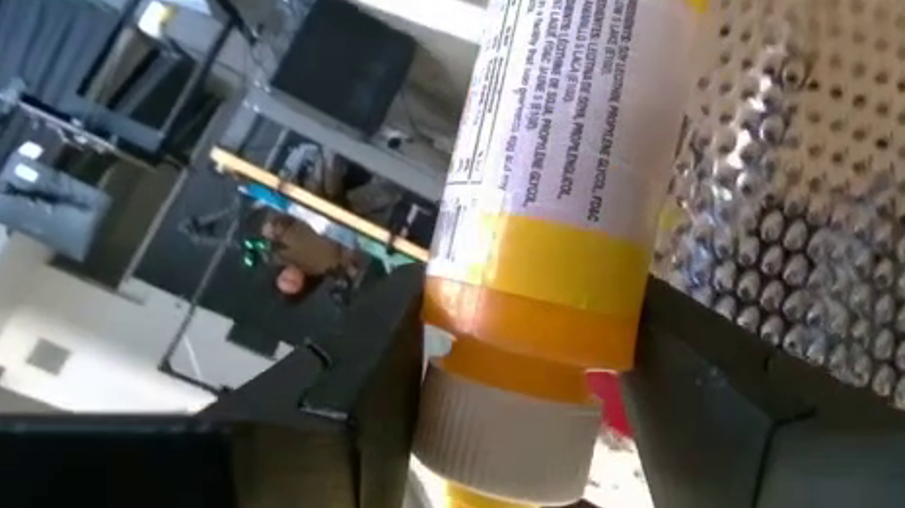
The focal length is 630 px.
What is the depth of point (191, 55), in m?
3.25
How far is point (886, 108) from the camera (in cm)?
19.5
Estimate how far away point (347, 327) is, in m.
0.08
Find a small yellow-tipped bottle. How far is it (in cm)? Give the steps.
Position in the image: (575, 108)
Edges: (454, 162), (660, 205)
Size in the image = √((660 - 454)² + (205 - 162)²) = 210 px
True size ≈ 3.0 cm
Distance from the camera = focal length · true size / size in the image = 630 · 3.0 / 210 = 9.0 cm
